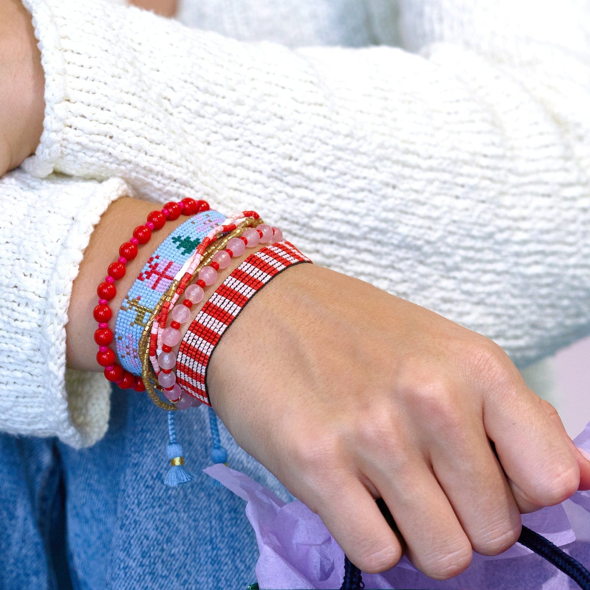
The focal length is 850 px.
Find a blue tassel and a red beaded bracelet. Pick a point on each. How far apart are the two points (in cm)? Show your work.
Blue tassel: pixel (175, 458), depth ≈ 26.7 cm
Red beaded bracelet: pixel (119, 273), depth ≈ 24.8 cm
Offset across the image ≈ 6.0 cm
Depth offset = 26.7 - 24.8 = 1.9 cm
Total distance = √(offset across the image² + depth offset²) = √(6.0² + 1.9²) = 6.3 cm
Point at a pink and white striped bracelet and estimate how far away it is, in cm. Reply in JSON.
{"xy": [228, 312], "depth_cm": 24.4}
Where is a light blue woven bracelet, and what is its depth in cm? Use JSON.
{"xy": [157, 284], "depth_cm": 24.6}
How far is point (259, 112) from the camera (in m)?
0.28
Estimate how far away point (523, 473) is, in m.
0.22
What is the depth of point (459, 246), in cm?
30.3
